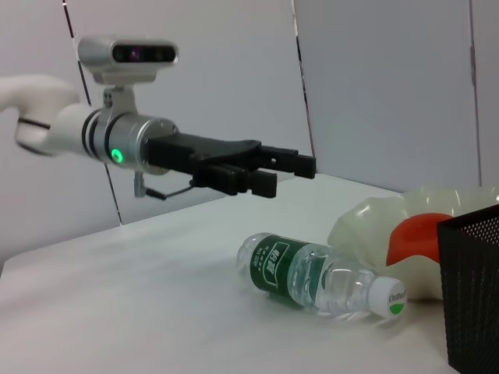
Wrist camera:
Input: Looking at the picture, what's the actual width of the bottle? I need it in millimeters. Answer in a sentence.
Output: The estimated width of the bottle is 60 mm.
Input: Which is farther out, the bottle or the plate? Answer in a sentence.
Output: Of the bottle and the plate, the more remote from the camera is the plate.
